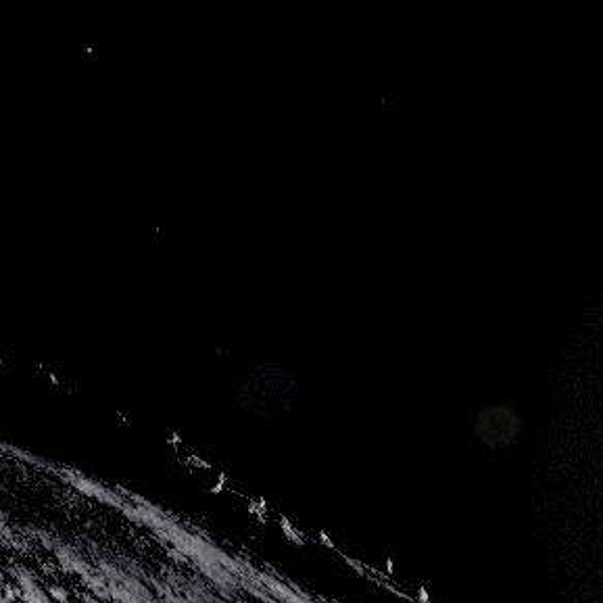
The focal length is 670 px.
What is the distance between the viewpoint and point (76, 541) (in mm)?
30392

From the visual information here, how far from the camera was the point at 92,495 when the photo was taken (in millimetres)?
43801

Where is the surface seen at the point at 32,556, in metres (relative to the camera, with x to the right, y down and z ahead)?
(-9.50, 9.43, 24.42)

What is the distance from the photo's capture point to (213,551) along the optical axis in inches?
1810

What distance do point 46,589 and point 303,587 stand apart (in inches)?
1401

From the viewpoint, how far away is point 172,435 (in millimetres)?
73490

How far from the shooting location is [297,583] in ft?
172

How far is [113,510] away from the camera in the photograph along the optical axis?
138 ft

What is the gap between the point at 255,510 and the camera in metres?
66.1

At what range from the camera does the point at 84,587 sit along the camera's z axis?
75.8ft

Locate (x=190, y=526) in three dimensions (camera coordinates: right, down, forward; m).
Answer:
(-8.48, 18.28, 52.17)

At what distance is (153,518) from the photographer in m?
47.1

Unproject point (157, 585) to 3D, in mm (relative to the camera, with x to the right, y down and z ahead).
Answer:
(-6304, 12933, 29293)
